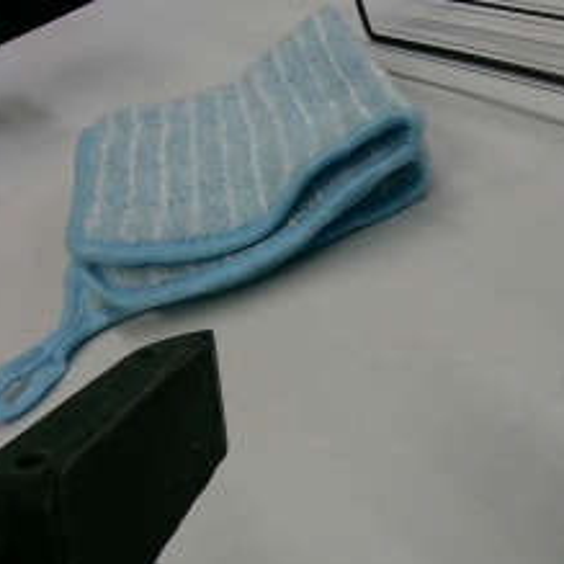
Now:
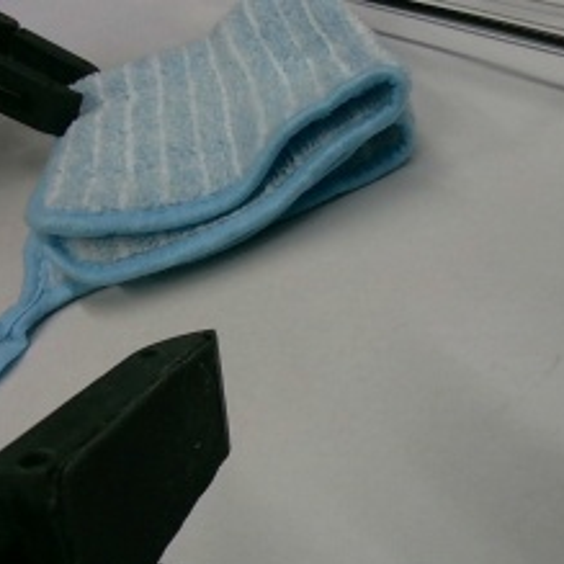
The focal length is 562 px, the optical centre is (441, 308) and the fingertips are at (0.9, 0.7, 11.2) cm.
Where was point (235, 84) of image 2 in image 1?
[263, 125]
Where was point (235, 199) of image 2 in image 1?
[261, 232]
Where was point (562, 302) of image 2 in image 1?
out of view
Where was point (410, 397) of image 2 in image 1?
[424, 419]
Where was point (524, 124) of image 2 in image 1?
[532, 160]
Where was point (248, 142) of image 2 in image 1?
[274, 180]
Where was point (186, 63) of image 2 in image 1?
[218, 104]
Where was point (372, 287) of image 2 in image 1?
[388, 315]
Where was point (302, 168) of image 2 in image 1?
[323, 203]
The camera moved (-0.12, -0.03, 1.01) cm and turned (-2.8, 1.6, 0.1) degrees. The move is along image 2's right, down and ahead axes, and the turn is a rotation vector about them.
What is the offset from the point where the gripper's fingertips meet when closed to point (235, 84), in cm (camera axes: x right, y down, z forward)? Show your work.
Same point in image 1: (263, 125)
Lens distortion: small
With the camera's turn undone = (263, 125) rotated by (2.8, -1.6, -0.1) degrees = (242, 93)
Shift in y = 93 - 84 = 9 px, too small to triangulate
Depth ~ 23.6 cm
Right of the camera = (x - centre x) * depth / focal length = (235 - 441) * 23.6 / 562 = -8.7 cm
Down from the camera = (y - centre y) * depth / focal length = (84 - 308) * 23.6 / 562 = -9.4 cm
From the fingertips = (right, down, depth) - fingertips = (-8.7, -9.4, 23.6) - (0.9, 0.7, 11.2) = (-9.6, -10.1, 12.4) cm
Would the fingertips close on that exact spot? no
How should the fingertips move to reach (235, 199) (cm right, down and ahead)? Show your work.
Same point in image 1: (261, 232)
Lens distortion: small
With the camera's turn undone = (261, 232) rotated by (2.8, -1.6, -0.1) degrees = (242, 203)
Shift in x = 242 - 235 = 7 px, too small to triangulate
Depth ~ 19.3 cm
Right of the camera = (x - centre x) * depth / focal length = (235 - 441) * 19.3 / 562 = -7.1 cm
Down from the camera = (y - centre y) * depth / focal length = (199 - 308) * 19.3 / 562 = -3.7 cm
From the fingertips = (right, down, depth) - fingertips = (-7.1, -3.7, 19.3) - (0.9, 0.7, 11.2) = (-8.0, -4.4, 8.1) cm
Would the fingertips close on that exact spot? no
